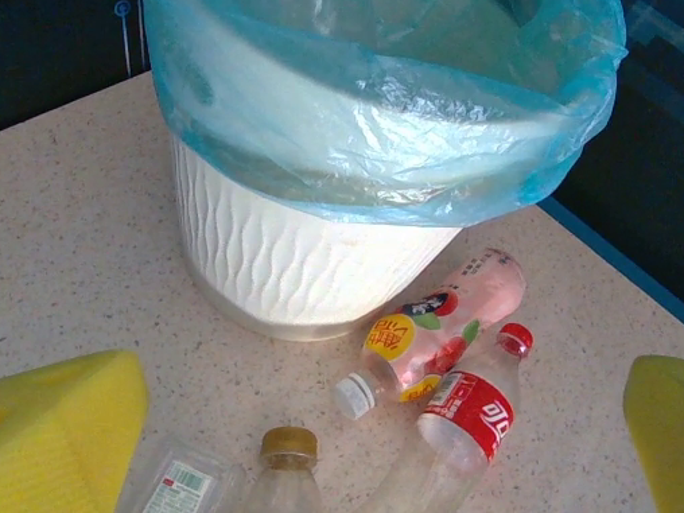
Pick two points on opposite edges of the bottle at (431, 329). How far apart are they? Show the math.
Physical span ≈ 20.3 cm
Edge pixels: (344, 414), (508, 255)
Span in the image = √((508 - 344)² + (414 - 255)²) = 228 px
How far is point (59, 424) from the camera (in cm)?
7.1
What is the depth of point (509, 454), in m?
0.445
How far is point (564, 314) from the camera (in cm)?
55.2
